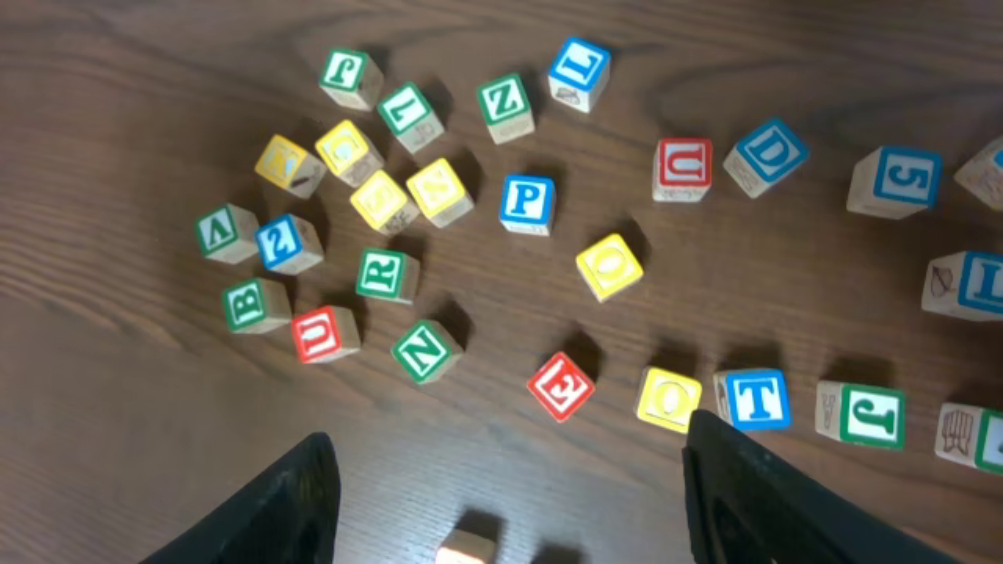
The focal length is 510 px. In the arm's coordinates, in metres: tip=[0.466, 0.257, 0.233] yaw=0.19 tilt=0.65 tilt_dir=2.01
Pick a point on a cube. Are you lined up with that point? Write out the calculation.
Cube: pixel (527, 196)
Spot straight below the gripper: (561, 409)
Error right in the picture: about -0.018 m
Error up in the picture: about 0.128 m
Picture right, in the arm's axes = (cos(yaw), sin(yaw)) = (cos(0.19), sin(0.19)) = (0.982, 0.189)
Picture up, in the arm's axes = (-sin(yaw), cos(yaw)) = (-0.189, 0.982)
Move = error right * picture right + error up * picture up = -0.018 * (0.982, 0.189) + 0.128 * (-0.189, 0.982) = (-0.042, 0.122) m
New position = tip + move = (0.466, 0.257) + (-0.042, 0.122) = (0.424, 0.379) m
Distance to move = sqrt((-0.042)^2 + 0.122^2) = 0.129 m
Lined up (within 0.02 m)? 0.129 >= 0.02, so no
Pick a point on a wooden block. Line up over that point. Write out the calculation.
Wooden block: pixel (228, 226)
Spot straight below the gripper: (561, 409)
Error right in the picture: about -0.227 m
Error up in the picture: about 0.119 m
Picture right, in the arm's axes = (cos(yaw), sin(yaw)) = (cos(0.19), sin(0.19)) = (0.982, 0.189)
Picture up, in the arm's axes = (-sin(yaw), cos(yaw)) = (-0.189, 0.982)
Move = error right * picture right + error up * picture up = -0.227 * (0.982, 0.189) + 0.119 * (-0.189, 0.982) = (-0.245, 0.074) m
New position = tip + move = (0.466, 0.257) + (-0.245, 0.074) = (0.221, 0.331) m
Distance to move = sqrt((-0.245)^2 + 0.074^2) = 0.256 m
Lined up to begin with (within 0.02 m)? 0.256 >= 0.02, so no
